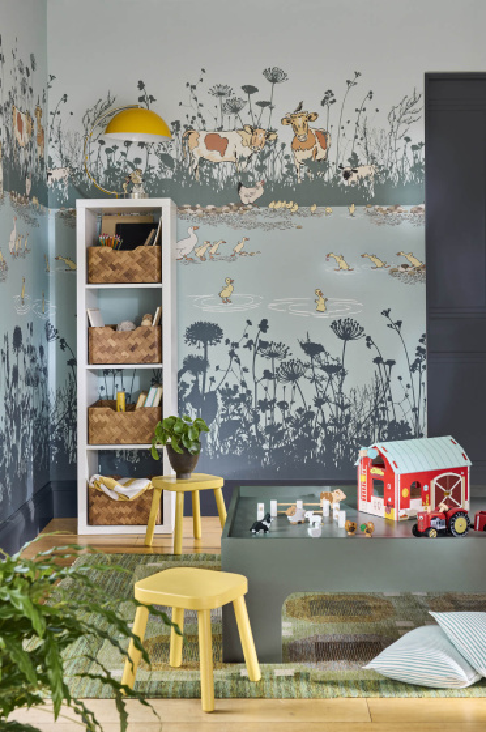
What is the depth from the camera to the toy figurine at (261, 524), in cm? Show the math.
Opposite edges: (249, 530), (270, 516)
True span parallel to the image plane ~ 8.3 cm
Span in the image = sqrt((270 - 249)**2 + (530 - 516)**2) = 25 px
Focal length ~ 860 px
Depth = focal length * true span / span in the image = 860 * 8.3 / 25 = 285.5 cm
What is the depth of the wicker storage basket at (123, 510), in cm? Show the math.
Opposite edges: (87, 505), (150, 507)
True span parallel to the image plane ~ 33.1 cm
Span in the image = sqrt((150 - 87)**2 + (507 - 505)**2) = 63 px
Depth = focal length * true span / span in the image = 860 * 33.1 / 63 = 451.8 cm
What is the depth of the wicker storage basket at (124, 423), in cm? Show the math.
Opposite edges: (87, 418), (161, 418)
True span parallel to the image plane ~ 38.7 cm
Span in the image = 161 - 87 = 74 px
Depth = focal length * true span / span in the image = 860 * 38.7 / 74 = 449.8 cm
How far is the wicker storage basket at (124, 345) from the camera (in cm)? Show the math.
Opposite edges: (87, 346), (161, 345)
True span parallel to the image plane ~ 38.5 cm
Span in the image = sqrt((161 - 87)**2 + (346 - 345)**2) = 74 px
Depth = focal length * true span / span in the image = 860 * 38.5 / 74 = 447.4 cm
